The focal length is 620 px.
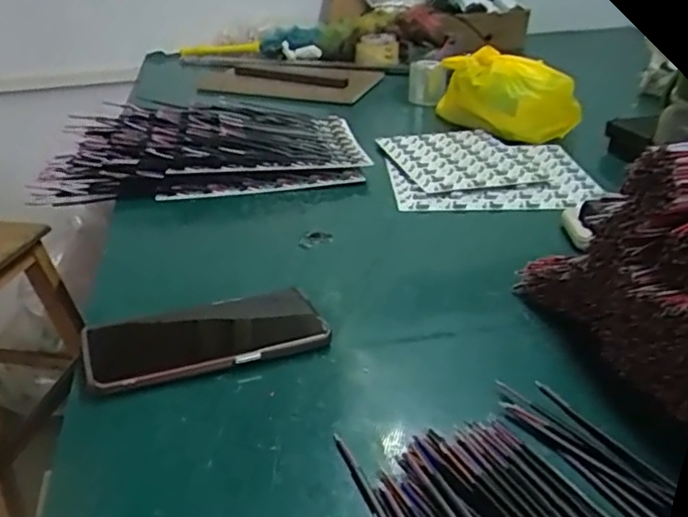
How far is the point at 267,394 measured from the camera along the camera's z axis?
0.399 metres

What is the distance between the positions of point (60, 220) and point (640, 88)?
117.6cm

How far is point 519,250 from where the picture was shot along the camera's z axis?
64.3 cm

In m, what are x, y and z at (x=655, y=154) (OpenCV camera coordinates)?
(0.183, -0.061, 0.364)

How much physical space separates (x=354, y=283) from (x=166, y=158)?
0.261 meters

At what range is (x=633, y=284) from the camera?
39.5 cm

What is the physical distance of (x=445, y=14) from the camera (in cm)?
125.1

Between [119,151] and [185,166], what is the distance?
9.9 cm

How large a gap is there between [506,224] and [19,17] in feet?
4.198

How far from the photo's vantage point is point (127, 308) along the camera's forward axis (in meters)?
0.892

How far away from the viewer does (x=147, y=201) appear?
26.97 inches

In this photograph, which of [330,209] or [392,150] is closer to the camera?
[330,209]

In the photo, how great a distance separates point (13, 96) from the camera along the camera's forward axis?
4.712 ft

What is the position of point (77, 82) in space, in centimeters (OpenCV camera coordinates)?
(-61.4, -40.5, 143.0)

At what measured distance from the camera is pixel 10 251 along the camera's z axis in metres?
1.061

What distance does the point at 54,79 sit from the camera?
143.2cm

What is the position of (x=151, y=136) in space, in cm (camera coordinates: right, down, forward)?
(-24.2, -15.3, 78.0)

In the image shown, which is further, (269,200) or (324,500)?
(269,200)

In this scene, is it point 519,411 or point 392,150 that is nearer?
point 519,411

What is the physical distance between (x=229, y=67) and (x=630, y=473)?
1.132m

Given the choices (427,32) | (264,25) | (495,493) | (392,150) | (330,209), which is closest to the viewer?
(495,493)

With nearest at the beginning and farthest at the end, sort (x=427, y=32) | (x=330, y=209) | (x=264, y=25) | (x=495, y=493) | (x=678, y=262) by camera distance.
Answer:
(x=495, y=493) → (x=678, y=262) → (x=330, y=209) → (x=427, y=32) → (x=264, y=25)

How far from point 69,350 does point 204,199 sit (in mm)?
801
